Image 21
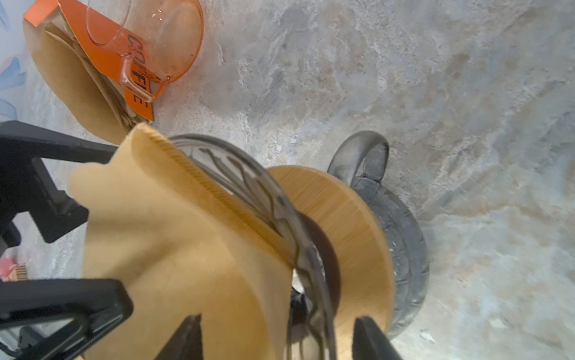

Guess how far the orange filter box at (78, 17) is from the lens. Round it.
31 centimeters or so.
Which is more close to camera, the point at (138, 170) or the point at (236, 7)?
the point at (138, 170)
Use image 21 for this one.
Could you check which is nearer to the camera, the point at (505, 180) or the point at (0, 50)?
The point at (505, 180) is the nearer one.
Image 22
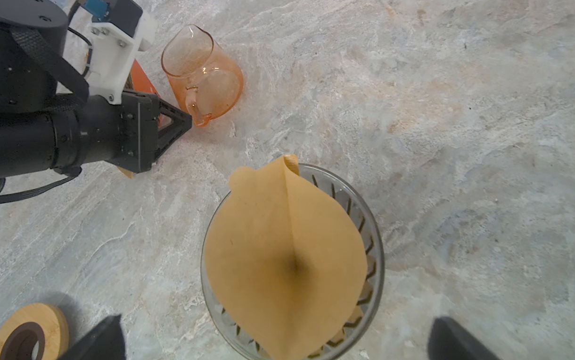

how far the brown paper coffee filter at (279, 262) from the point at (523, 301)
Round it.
About 23 centimeters, straight-line.
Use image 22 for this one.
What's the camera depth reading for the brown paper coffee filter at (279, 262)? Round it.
It's about 25 centimeters away.
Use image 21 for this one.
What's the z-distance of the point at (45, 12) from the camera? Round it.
Close to 30 centimeters.
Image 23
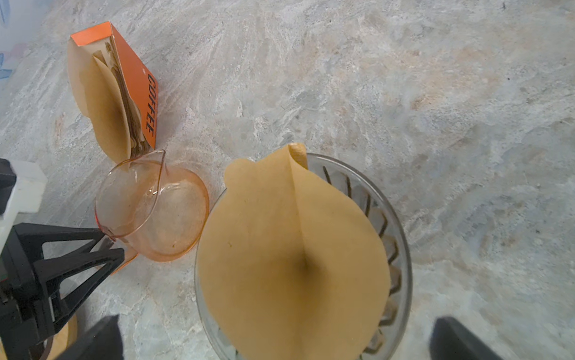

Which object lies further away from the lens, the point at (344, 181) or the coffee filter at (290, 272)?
Looks like the coffee filter at (290, 272).
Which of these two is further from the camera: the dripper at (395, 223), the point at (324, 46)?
I think the point at (324, 46).
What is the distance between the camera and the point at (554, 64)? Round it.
Depth: 32 centimeters.
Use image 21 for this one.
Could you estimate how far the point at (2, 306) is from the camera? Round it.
The point at (2, 306) sits about 9 centimeters away.
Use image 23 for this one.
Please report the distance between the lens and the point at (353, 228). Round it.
That's 16 centimeters.
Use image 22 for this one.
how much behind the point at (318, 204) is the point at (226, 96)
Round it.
Looks like 27 centimeters.
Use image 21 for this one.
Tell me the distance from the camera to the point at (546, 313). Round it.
I'd say 20 centimeters.
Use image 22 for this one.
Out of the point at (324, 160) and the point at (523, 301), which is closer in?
The point at (523, 301) is closer to the camera.
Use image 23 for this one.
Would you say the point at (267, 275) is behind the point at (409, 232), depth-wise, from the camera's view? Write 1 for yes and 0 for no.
0
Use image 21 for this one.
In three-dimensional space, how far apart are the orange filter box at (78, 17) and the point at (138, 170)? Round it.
approx 31 centimeters
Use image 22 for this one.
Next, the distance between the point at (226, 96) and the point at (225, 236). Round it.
Roughly 30 centimeters in a straight line.
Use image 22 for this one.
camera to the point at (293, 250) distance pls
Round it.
It's about 25 centimeters away.
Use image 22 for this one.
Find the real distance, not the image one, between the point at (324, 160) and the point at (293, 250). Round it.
My estimate is 17 centimeters.
